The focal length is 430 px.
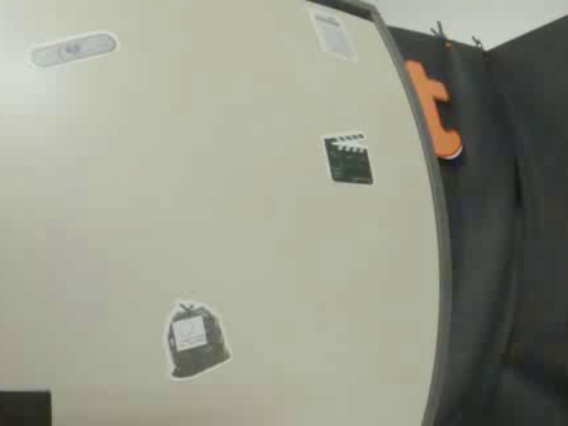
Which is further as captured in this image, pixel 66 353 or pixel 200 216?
pixel 200 216

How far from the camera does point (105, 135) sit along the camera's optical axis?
0.219 metres

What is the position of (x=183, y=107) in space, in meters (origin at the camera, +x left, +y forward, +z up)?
(0.055, 0.247, 0.073)

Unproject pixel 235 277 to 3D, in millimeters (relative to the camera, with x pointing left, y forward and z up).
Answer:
(27, 238, -41)

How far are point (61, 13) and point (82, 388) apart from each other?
0.871 feet

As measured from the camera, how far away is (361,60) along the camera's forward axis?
1.109 ft

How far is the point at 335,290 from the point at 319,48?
7.99 inches

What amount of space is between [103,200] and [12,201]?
4.9 cm

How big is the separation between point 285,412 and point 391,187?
0.189 metres

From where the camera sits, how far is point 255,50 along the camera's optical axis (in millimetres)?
286

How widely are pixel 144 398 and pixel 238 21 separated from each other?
0.291 metres

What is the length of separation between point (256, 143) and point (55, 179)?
124 millimetres

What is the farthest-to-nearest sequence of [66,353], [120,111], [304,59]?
1. [304,59]
2. [120,111]
3. [66,353]

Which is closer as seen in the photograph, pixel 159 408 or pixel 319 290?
pixel 159 408

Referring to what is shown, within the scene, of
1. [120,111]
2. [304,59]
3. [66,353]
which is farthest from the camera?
[304,59]

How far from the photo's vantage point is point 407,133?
339 mm

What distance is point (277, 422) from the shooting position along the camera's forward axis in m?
0.235

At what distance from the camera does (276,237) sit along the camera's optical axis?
25.6 centimetres

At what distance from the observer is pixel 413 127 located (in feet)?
1.134

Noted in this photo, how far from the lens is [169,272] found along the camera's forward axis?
0.219m

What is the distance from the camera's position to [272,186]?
263 mm

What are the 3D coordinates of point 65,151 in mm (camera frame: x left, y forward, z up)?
(114, 206, 41)

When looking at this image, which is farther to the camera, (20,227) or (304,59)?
(304,59)
